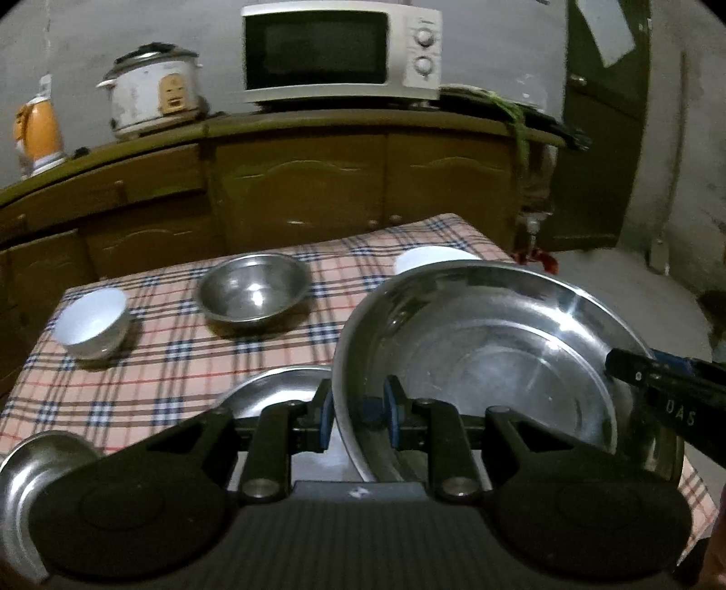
Q1. Distance, pixel (190,78) to pixel (554,164), in centimeters? No need to be exact.
A1. My estimate is 152 cm.

Q2. Distance, pixel (102,232) to pixel (429,345), in centimeters? No need to be exact.
A2. My estimate is 82 cm.

Q3. Distance, pixel (631,165) to pixel (104,109), in centimeters? No need to be exact.
A3. My estimate is 265 cm.

Q4. Please tell me the depth of pixel (631,165) as seen from the camera. (in centimeters) No need to be exact.
A4. It's about 143 cm away.

Q5. distance from camera to pixel (104,109), in centimeters? No need to be exact.
A5. Maybe 78 cm.

Q6. Can you tell how far pixel (102,232) is from the camera, in centimeters? No need to be exact.
A6. It's roughly 63 cm from the lens.

Q7. How much distance separates the camera from pixel (190,78), in centimeters? No need to be exact.
A7. It's 66 cm away.

Q8. Report the depth value at pixel (554,164). (in centimeters) No need to be exact.
A8. Pixel (554,164) sits about 131 cm away.

